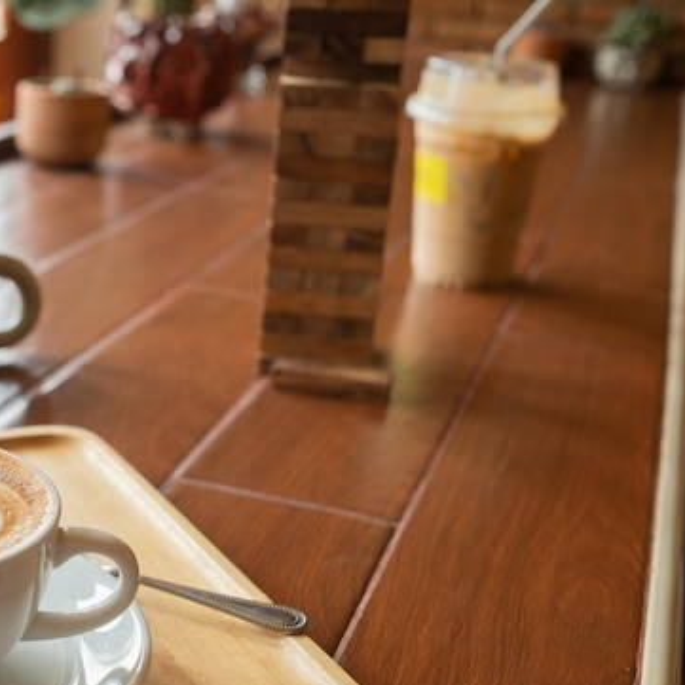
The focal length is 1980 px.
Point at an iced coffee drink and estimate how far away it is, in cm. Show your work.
Position in the image: (477, 164)
Endpoints: (452, 287), (488, 57)
Apparent span = √((488 − 452)² + (287 − 57)²) = 233 px
Actual span ≈ 13.2 cm
Distance from the camera = focal length × actual span / apparent span = 1980 × 13.2 / 233 = 112.2 cm
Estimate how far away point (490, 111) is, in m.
1.108
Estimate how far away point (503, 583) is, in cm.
77.7
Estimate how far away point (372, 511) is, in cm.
83.5
